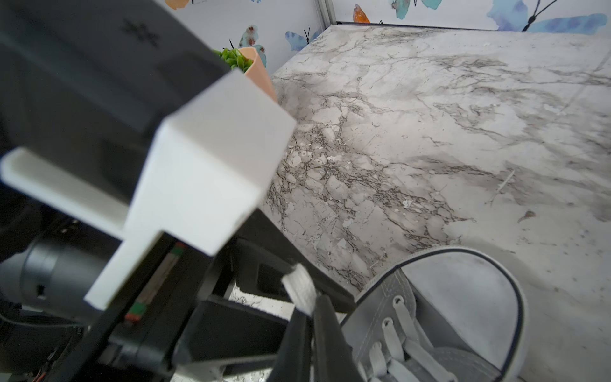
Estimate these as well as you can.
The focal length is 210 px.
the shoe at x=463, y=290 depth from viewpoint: 13.8 centimeters.
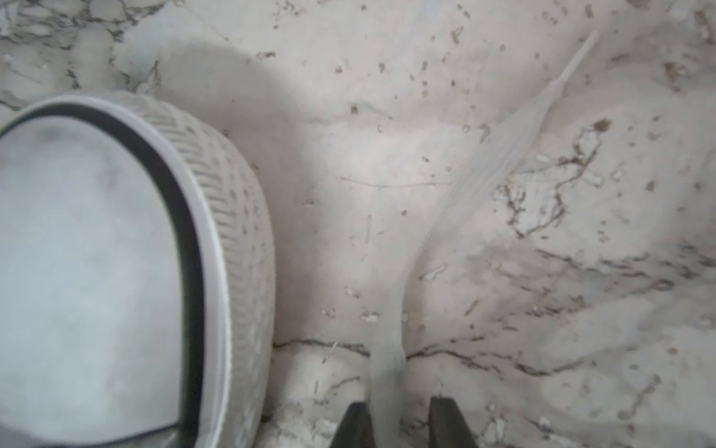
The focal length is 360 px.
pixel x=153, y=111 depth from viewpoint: 7.7 centimeters.
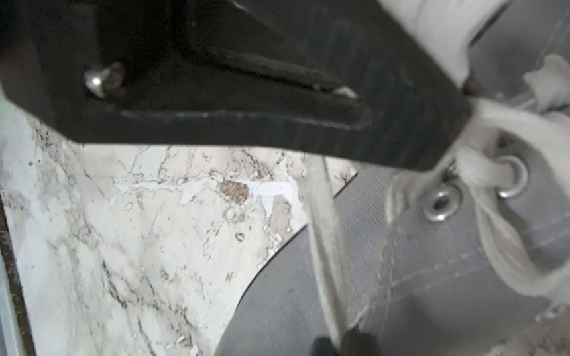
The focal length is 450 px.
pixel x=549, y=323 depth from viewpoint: 13.7 centimeters.
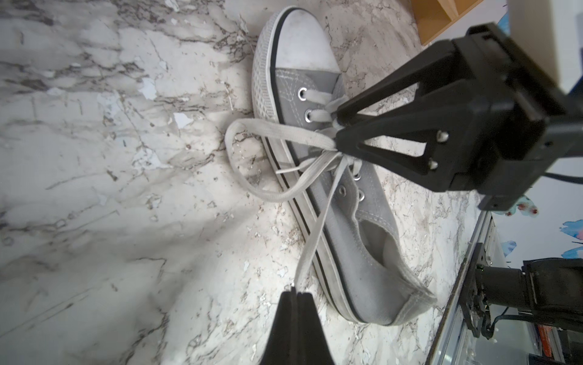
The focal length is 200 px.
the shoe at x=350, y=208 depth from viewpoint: 15.0 centimeters.
